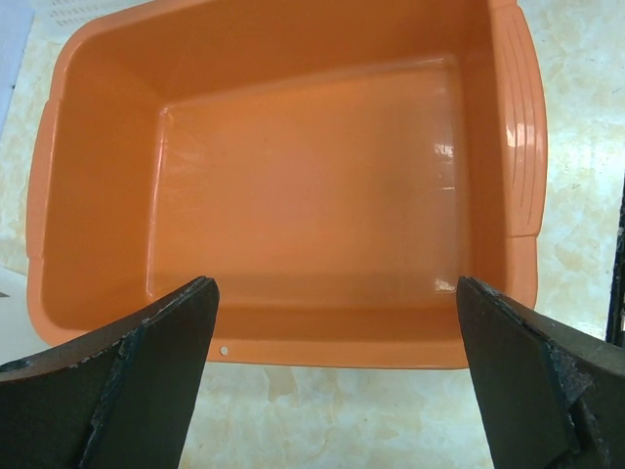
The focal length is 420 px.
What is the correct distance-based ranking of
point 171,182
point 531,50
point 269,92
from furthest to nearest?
point 171,182, point 269,92, point 531,50

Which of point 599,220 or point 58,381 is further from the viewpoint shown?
point 599,220

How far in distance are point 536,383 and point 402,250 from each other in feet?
0.86

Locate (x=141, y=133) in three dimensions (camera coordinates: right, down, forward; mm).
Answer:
(-177, -105, 444)

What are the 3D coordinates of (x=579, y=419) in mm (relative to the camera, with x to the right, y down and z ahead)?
(48, 33, 73)

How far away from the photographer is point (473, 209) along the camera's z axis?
0.33 m

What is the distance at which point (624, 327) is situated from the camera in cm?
28.2

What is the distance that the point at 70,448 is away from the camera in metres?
0.07

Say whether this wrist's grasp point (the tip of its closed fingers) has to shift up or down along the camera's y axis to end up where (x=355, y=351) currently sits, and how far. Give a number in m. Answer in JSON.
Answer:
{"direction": "down", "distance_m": 0.049}

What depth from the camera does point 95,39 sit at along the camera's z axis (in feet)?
1.24

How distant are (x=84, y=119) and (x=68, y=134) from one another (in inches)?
0.86

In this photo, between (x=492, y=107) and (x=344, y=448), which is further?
(x=344, y=448)

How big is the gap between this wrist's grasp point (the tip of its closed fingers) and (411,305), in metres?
0.20

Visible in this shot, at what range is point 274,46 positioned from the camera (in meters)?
0.37

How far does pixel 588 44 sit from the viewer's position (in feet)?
1.05

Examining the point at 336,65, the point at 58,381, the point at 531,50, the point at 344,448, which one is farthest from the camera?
the point at 336,65

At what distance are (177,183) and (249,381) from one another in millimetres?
215

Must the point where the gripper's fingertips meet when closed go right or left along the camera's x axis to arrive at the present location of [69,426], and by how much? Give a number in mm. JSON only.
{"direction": "left", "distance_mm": 47}

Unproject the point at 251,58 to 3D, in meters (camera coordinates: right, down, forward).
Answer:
(-0.055, -0.160, 0.386)

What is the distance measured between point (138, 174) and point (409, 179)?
0.27 meters

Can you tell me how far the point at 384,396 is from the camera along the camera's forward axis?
0.34 m

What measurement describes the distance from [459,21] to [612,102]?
5.23 inches

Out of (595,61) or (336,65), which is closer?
(595,61)

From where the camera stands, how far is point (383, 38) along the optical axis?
0.35 metres

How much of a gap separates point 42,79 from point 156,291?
1.135 feet

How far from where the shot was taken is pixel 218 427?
0.39 m

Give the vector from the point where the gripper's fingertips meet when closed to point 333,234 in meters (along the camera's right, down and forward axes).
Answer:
(0.011, -0.020, 0.225)
